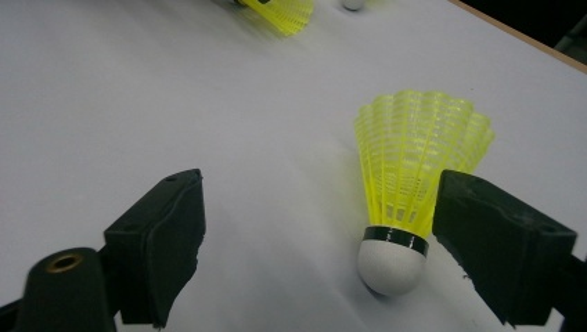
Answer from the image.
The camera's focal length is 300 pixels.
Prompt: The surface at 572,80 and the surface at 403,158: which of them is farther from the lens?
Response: The surface at 572,80

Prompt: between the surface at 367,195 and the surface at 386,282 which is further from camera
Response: The surface at 367,195

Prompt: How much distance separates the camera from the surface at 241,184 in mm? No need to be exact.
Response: Approx. 153 millimetres

